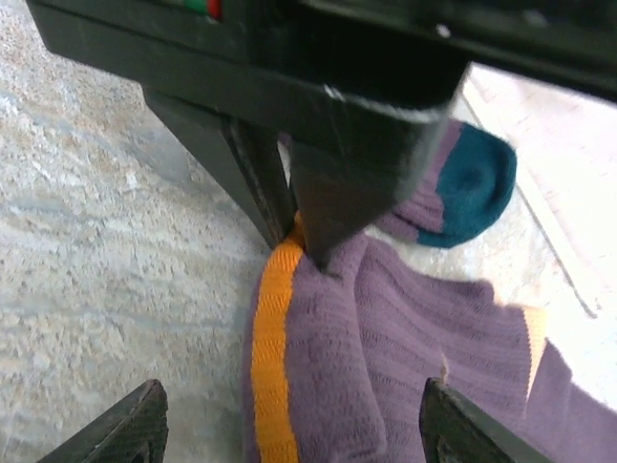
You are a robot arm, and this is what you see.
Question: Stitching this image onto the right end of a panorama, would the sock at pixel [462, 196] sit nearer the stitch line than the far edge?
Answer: no

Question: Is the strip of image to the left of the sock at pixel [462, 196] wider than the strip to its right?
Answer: yes

